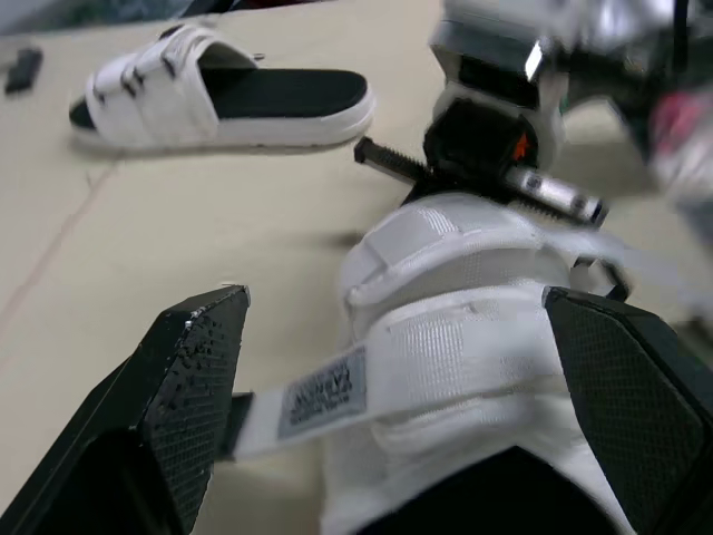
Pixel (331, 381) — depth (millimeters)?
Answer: 125 millimeters
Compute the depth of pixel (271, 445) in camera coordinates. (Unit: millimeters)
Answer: 127 millimeters
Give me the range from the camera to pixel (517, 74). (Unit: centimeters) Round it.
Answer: 14 centimeters
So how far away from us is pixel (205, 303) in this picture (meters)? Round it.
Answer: 0.08 meters
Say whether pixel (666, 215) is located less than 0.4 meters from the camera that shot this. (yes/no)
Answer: Yes
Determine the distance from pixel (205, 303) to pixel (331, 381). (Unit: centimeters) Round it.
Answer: 6 centimeters
